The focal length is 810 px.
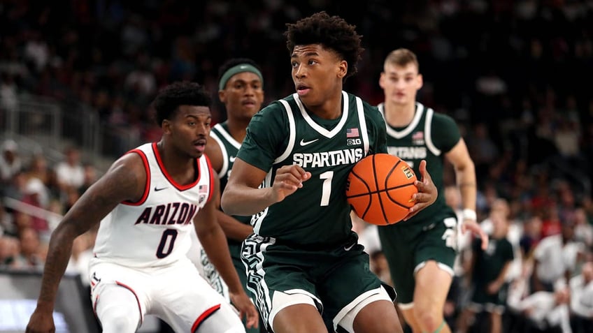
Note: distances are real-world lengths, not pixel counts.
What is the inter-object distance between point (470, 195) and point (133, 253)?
3.10m

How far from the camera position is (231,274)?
5824mm

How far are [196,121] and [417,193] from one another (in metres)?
1.74

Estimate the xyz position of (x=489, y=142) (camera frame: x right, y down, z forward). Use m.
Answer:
(4.36, -0.54, 18.19)

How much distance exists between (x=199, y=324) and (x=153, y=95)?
12.2 meters

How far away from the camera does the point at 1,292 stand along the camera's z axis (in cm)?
867

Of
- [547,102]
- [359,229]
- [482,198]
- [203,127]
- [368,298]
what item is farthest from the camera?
[547,102]

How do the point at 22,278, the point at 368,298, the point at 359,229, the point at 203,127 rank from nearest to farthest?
1. the point at 368,298
2. the point at 203,127
3. the point at 22,278
4. the point at 359,229

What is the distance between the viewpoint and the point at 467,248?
13.1m

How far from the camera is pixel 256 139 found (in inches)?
179

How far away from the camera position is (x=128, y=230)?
550cm

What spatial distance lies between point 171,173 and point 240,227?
94 centimetres

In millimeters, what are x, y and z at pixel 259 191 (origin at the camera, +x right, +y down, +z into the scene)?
(-200, 135, 4309)

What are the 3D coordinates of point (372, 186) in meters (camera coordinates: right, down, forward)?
(0.44, 0.12, 4.65)

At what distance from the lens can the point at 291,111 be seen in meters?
4.68

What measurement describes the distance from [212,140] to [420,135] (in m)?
1.80

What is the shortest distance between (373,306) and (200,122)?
1.89 meters

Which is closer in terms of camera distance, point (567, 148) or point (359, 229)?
point (359, 229)

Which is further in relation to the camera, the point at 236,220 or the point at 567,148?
the point at 567,148

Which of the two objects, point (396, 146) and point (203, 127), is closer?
point (203, 127)

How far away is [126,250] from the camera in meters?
5.50

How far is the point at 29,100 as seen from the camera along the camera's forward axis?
14578 millimetres

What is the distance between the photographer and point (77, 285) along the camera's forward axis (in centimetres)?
907
